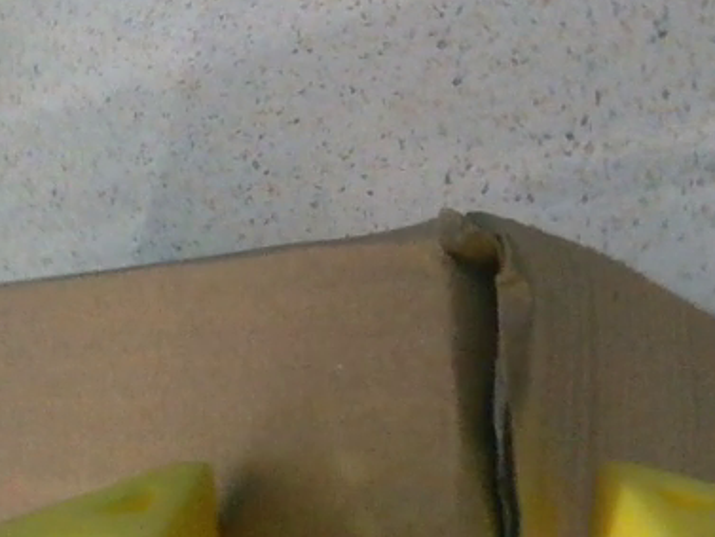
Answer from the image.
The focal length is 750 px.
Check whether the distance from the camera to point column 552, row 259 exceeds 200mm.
No.
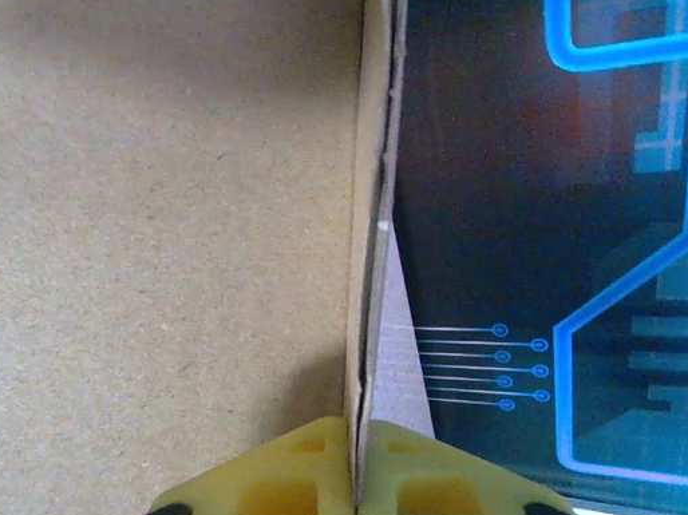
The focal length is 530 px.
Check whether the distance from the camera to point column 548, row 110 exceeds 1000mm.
No.
